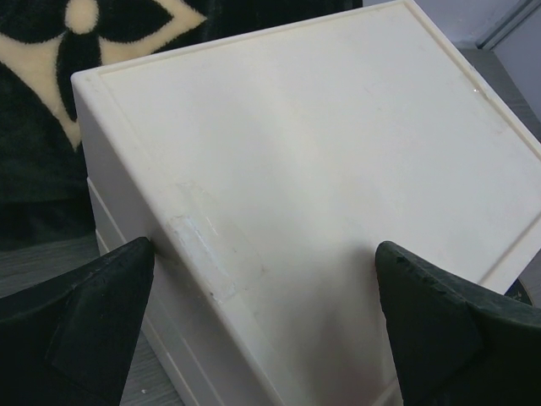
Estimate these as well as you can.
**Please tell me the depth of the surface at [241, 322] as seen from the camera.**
4.6 inches

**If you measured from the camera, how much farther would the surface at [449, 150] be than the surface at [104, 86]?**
2.3 inches

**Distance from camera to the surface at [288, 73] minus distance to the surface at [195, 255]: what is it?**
2.2 inches

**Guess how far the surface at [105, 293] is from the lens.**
4.1 inches

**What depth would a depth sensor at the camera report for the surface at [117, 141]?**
5.2 inches

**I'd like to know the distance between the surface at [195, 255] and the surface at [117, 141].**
2.0 inches

